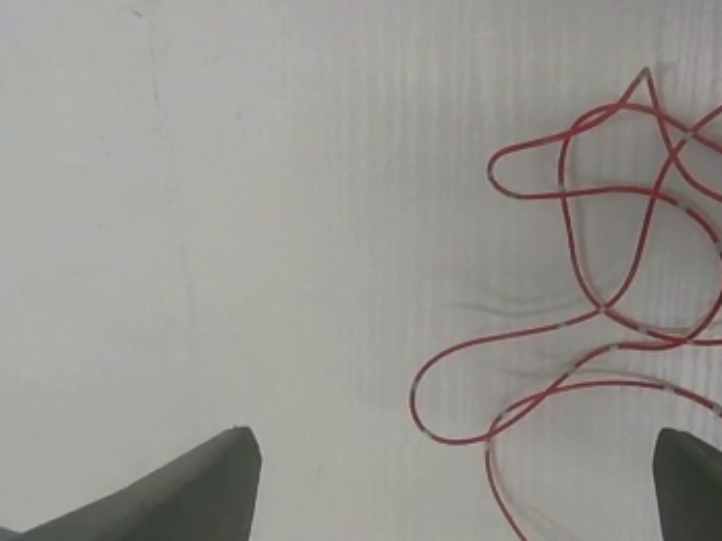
Operator: the spot at x=260, y=326 further from lens than the spot at x=38, y=340
Robot: No.
Operator: How far is the spot at x=347, y=100 from me, looking through this camera? In centimetres, please. A rough figure will do.
Robot: 25
Operator: Can you estimate how far the spot at x=347, y=100 is from the spot at x=322, y=7? In centimetres, please. A rough figure will do.
Robot: 3
Operator: What's the camera's distance to the spot at x=652, y=214? In centimetres, please. A rough figure will do.
Robot: 21
